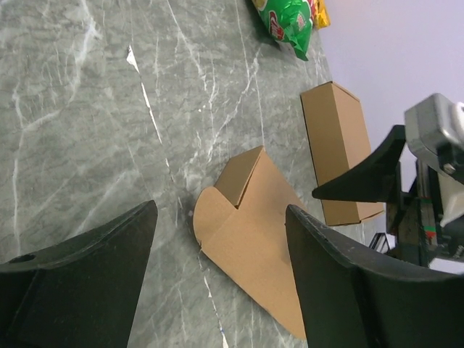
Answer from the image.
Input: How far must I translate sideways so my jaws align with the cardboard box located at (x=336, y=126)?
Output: Roughly 19.0 centimeters to the right.
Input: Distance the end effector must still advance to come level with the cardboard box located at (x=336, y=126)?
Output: The cardboard box located at (x=336, y=126): 31.3 centimeters.
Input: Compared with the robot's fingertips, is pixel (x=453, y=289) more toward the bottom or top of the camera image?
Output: Pixel (x=453, y=289) is closer to the bottom edge than the robot's fingertips.
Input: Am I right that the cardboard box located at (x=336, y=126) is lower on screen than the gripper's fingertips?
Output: No.
